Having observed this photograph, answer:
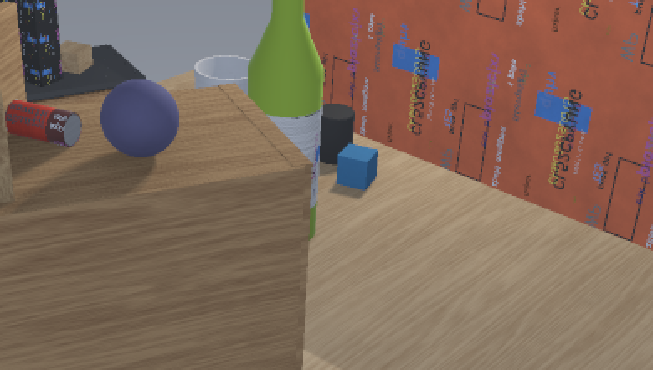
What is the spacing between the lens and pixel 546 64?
4.759 feet

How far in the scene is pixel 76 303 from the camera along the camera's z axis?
752mm

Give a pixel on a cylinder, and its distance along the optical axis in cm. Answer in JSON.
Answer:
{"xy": [335, 131], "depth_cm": 126.8}

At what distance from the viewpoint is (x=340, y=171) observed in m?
1.237

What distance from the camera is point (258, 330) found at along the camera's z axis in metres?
0.836

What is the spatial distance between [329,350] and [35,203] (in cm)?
34.0

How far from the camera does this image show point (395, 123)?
165.9 cm

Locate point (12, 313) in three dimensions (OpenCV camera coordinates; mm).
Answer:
(-219, 90, 734)

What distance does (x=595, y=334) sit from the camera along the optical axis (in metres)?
0.999

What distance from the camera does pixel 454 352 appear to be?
96.1 centimetres

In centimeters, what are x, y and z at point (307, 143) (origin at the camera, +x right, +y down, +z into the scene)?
(-1.9, -4.2, 106.4)

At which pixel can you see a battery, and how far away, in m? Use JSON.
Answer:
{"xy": [42, 123], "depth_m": 0.782}

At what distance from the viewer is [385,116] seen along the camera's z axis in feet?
5.472
